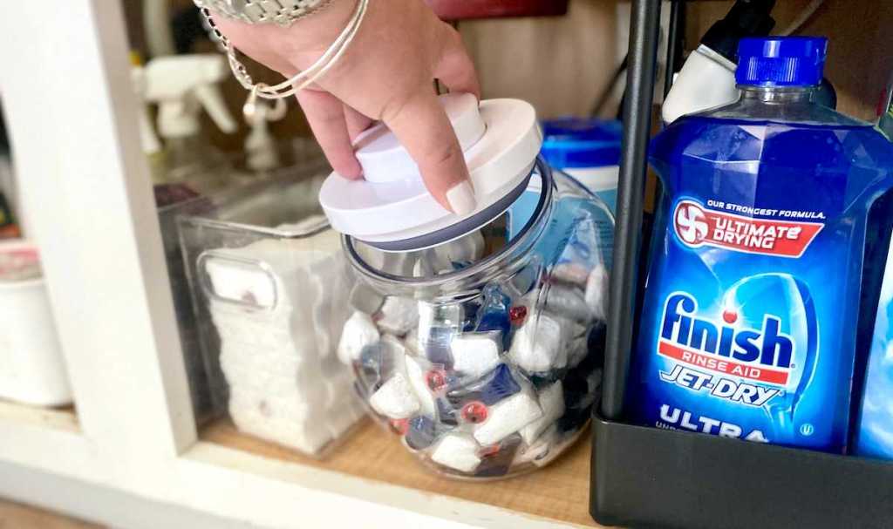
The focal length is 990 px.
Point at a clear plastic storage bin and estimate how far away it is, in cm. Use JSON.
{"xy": [273, 315], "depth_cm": 63.5}
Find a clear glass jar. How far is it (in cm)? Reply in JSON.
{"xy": [488, 332], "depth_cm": 56.2}
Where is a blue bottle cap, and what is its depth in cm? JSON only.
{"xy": [781, 61], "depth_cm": 48.3}
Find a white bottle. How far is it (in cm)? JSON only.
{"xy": [184, 118], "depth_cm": 92.4}
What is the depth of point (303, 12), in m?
0.45
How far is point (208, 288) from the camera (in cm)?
66.6
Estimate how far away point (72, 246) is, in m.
0.64
